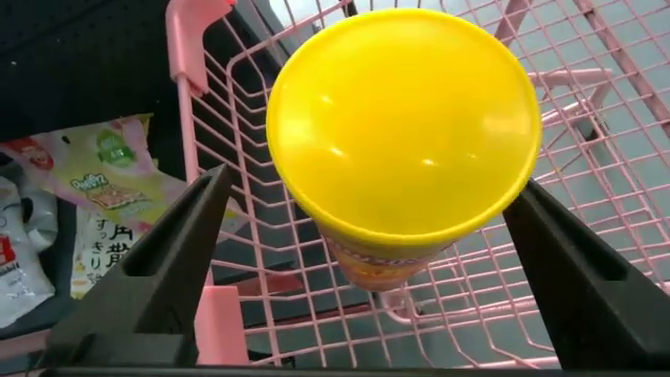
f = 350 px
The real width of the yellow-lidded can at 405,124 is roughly 6.9 centimetres.
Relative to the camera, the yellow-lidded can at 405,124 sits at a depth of 9.2 centimetres.
